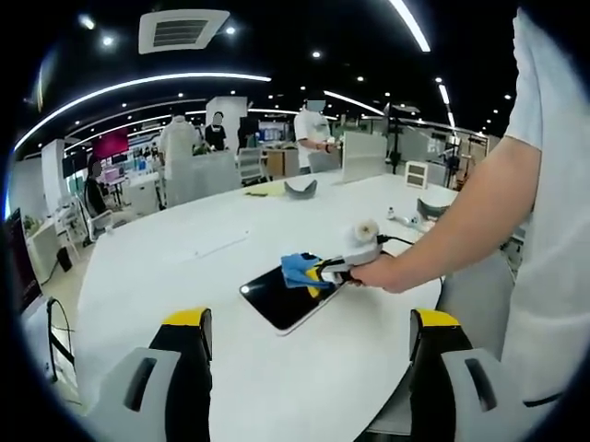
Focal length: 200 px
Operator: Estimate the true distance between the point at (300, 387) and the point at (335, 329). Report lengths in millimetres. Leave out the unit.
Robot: 134
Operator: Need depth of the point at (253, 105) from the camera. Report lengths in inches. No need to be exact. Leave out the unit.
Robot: 204
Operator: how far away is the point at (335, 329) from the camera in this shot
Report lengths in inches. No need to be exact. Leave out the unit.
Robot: 13
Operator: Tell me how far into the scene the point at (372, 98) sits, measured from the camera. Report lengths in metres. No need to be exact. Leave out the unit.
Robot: 4.66
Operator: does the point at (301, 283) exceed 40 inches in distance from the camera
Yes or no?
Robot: no
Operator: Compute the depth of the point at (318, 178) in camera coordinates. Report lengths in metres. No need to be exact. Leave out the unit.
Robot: 1.49
